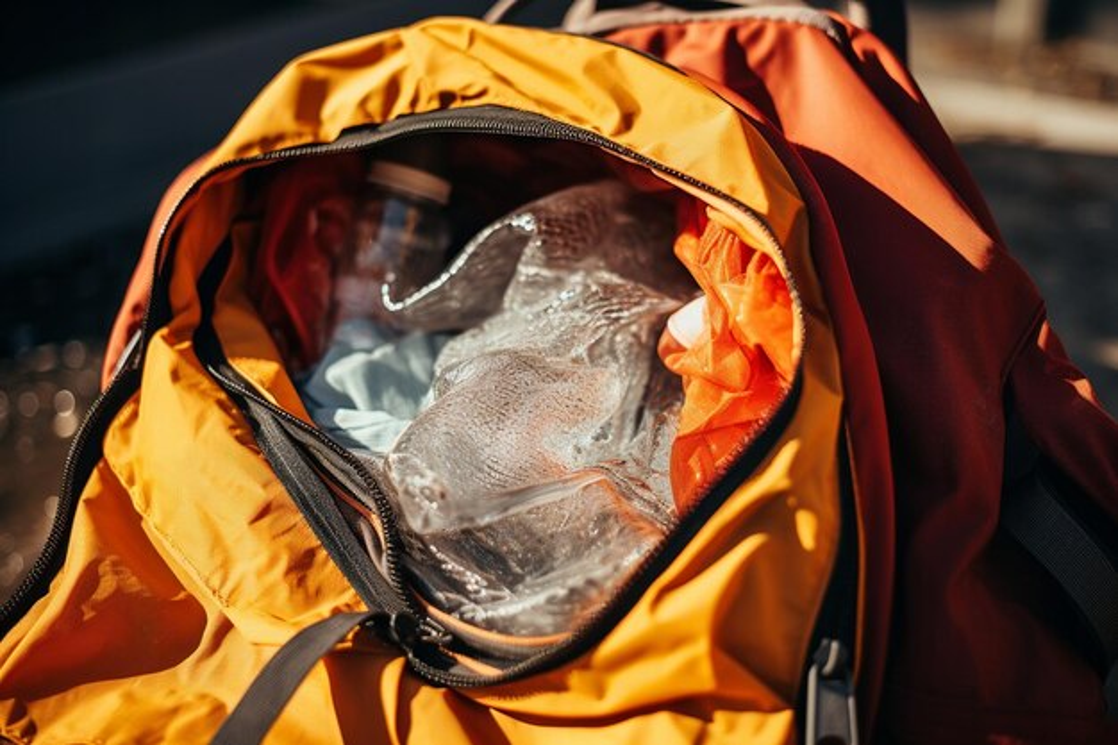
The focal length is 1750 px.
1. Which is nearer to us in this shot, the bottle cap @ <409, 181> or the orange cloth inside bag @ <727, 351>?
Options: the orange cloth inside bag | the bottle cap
the orange cloth inside bag
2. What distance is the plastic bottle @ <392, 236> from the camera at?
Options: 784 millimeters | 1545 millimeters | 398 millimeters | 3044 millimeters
784 millimeters
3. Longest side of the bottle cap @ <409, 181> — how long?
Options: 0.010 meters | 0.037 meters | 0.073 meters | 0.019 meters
0.037 meters
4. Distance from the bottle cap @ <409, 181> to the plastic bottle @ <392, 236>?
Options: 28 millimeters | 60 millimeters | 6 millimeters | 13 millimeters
28 millimeters
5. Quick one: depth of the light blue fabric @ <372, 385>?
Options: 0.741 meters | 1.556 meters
0.741 meters
